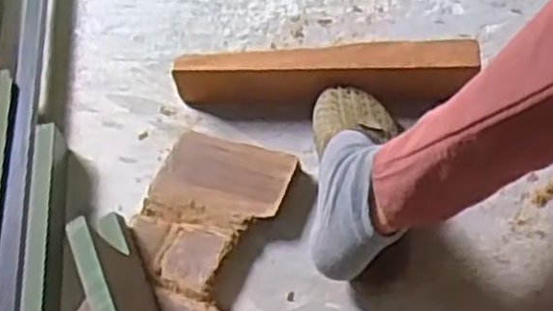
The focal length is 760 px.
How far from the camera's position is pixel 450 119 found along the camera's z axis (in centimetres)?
54.0

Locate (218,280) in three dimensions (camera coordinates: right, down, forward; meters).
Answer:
(-0.050, 0.112, 0.686)

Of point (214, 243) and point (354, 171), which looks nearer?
point (354, 171)

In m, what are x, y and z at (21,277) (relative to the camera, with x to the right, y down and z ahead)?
(-0.228, 0.109, 0.715)

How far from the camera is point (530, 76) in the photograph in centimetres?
48.5

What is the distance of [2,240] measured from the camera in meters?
0.746

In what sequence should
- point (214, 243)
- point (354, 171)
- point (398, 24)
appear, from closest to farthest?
point (354, 171) → point (214, 243) → point (398, 24)

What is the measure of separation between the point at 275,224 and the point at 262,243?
2.3 cm

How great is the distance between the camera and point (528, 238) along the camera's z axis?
67.8 cm

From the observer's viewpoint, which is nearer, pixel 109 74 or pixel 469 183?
pixel 469 183

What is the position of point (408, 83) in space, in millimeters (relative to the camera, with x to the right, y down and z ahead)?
(135, -74, 764)

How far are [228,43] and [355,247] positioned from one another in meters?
0.365

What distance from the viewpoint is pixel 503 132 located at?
1.680 feet

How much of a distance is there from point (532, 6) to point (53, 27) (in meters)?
0.574

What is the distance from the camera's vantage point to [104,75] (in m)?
0.880

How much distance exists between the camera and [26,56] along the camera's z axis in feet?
2.913

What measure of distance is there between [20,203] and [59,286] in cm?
10.9

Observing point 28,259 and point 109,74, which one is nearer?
point 28,259

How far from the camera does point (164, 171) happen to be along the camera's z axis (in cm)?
75.3

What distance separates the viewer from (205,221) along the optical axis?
718mm

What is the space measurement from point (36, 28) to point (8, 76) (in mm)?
109

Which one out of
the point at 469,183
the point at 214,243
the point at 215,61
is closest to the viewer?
the point at 469,183

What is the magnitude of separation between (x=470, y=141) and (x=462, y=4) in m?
0.394
